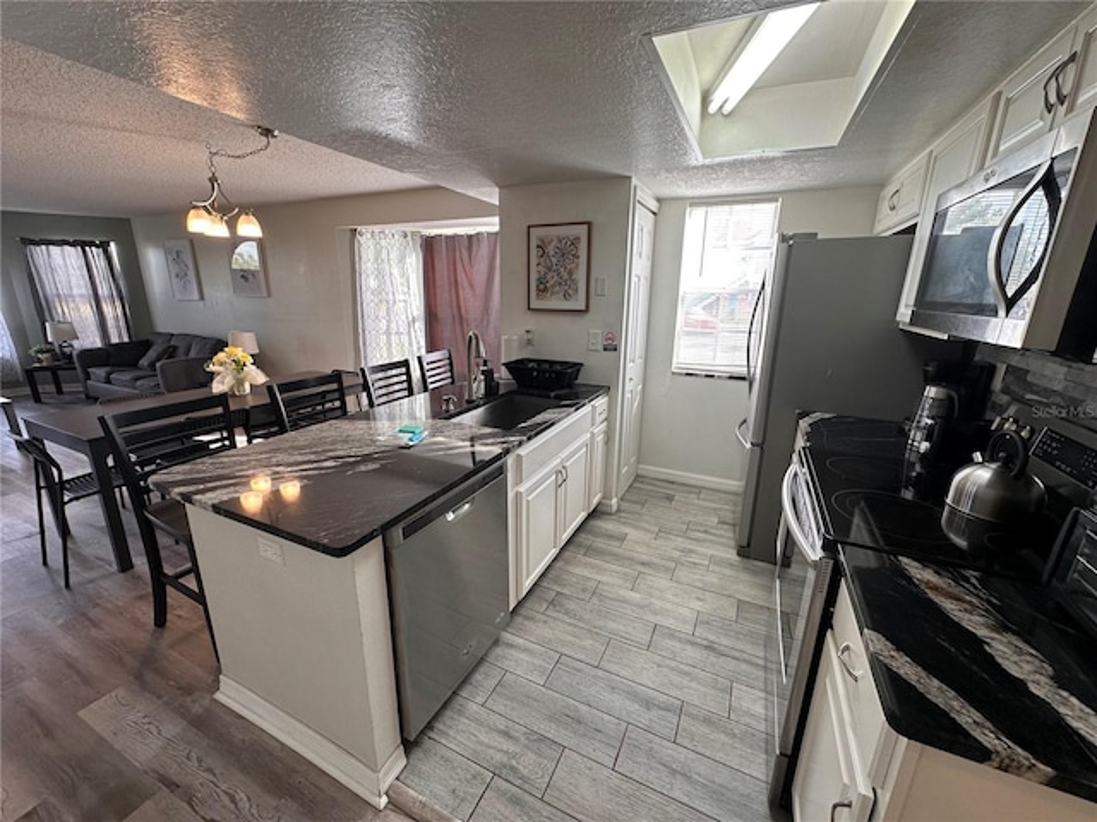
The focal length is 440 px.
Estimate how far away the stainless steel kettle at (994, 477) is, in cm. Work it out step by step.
Endpoints: (945, 496), (1044, 496)
True size ≈ 24.1 cm
Size in the image = 1044 - 945 = 99 px
Depth = focal length × true size / size in the image = 440 × 24.1 / 99 = 107.1 cm
